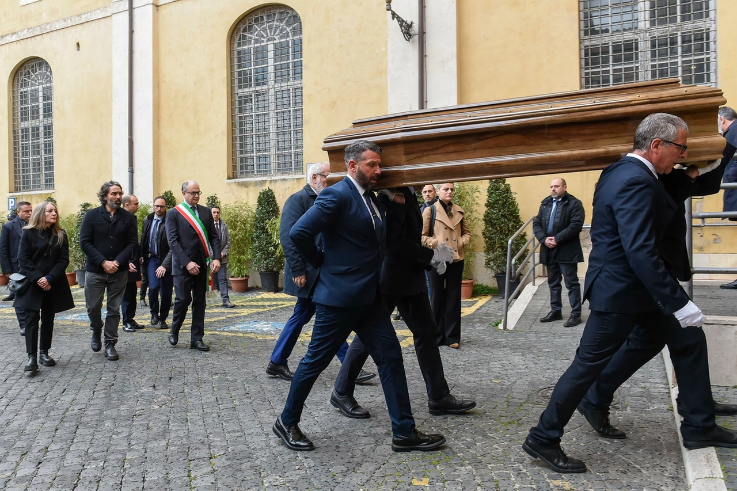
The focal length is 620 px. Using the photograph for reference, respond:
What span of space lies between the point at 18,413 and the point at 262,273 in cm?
821

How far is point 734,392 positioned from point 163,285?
6.48 meters

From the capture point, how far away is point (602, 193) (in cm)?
338

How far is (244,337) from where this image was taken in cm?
781

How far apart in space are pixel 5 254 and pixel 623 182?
6820 mm

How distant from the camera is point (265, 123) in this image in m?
14.7

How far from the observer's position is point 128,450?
3963mm

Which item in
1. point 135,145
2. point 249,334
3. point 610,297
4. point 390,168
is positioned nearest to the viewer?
point 610,297

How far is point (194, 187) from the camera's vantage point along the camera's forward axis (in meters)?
7.14

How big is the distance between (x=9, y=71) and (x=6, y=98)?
85 centimetres

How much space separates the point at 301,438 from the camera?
12.9 ft

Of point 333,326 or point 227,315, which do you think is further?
point 227,315

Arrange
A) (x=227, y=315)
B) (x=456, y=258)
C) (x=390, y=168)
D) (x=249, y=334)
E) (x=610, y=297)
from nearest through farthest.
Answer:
(x=610, y=297), (x=390, y=168), (x=456, y=258), (x=249, y=334), (x=227, y=315)

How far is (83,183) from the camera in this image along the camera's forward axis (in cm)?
1703

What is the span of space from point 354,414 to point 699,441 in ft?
7.16

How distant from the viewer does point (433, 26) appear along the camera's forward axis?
1208 centimetres

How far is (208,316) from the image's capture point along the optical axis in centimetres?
976

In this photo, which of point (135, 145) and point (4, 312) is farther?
point (135, 145)

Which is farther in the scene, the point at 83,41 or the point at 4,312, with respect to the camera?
the point at 83,41

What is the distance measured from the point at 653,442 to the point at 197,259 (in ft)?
16.3

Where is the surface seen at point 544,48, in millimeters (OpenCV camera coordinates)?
(3149, -3514, 11148)

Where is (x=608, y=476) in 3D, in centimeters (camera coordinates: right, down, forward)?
(129, 125, 336)

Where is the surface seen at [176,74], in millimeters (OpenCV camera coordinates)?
(-4714, -4198, 15336)
